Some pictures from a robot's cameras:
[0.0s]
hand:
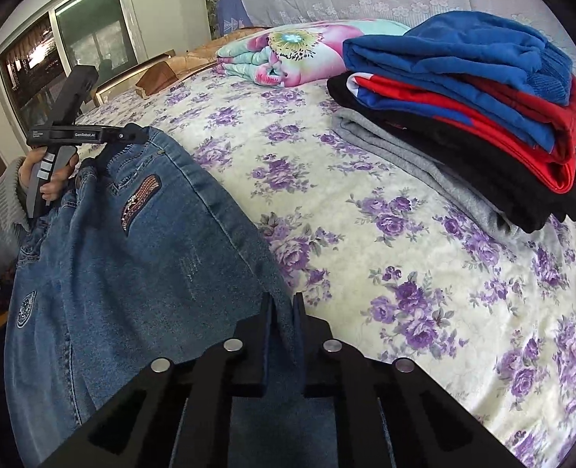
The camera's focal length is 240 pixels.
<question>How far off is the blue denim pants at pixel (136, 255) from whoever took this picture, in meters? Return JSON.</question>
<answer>{"result_m": 0.161}</answer>
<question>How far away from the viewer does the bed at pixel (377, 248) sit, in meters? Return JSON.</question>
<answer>{"result_m": 0.147}</answer>
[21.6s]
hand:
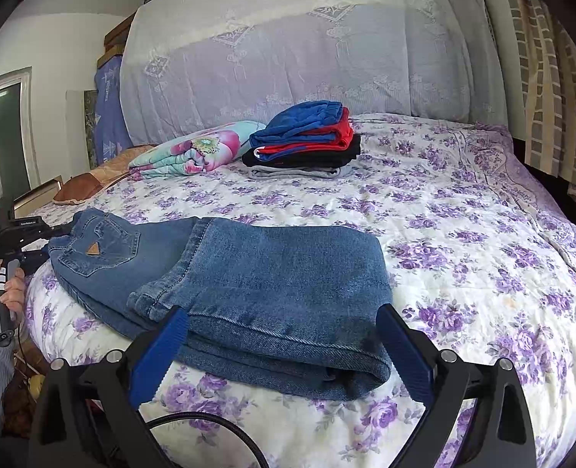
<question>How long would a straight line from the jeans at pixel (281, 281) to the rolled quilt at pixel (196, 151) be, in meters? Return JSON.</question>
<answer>{"result_m": 0.595}</answer>
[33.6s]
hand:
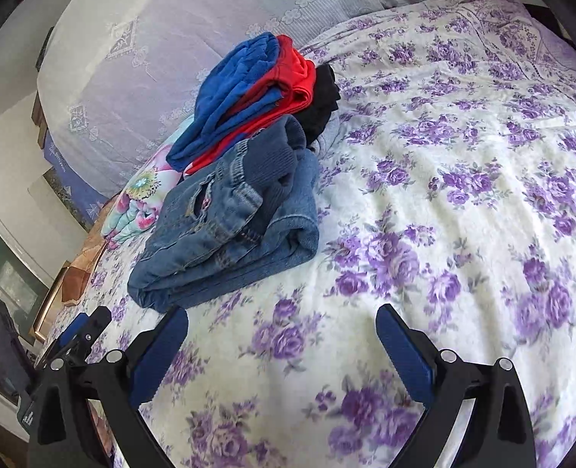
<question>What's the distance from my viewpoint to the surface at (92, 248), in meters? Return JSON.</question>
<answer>{"result_m": 0.662}</answer>
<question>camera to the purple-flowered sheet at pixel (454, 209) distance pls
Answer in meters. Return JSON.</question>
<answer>{"result_m": 0.131}</answer>
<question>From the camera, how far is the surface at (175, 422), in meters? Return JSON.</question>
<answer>{"result_m": 0.122}</answer>
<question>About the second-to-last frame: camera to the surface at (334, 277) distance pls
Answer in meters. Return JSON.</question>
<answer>{"result_m": 0.167}</answer>
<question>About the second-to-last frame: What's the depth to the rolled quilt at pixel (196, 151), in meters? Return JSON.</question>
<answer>{"result_m": 0.630}</answer>
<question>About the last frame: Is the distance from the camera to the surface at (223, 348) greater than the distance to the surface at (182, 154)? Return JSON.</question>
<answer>{"result": false}</answer>
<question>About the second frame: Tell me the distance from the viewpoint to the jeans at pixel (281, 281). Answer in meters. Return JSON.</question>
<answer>{"result_m": 0.174}</answer>
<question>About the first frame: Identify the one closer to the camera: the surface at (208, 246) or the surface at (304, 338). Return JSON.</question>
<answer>{"result": "surface at (304, 338)"}</answer>
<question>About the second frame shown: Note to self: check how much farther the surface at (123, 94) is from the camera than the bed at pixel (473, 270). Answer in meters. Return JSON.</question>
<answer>{"result_m": 0.764}</answer>
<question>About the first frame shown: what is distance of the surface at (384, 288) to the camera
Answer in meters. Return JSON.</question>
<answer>{"result_m": 0.129}</answer>
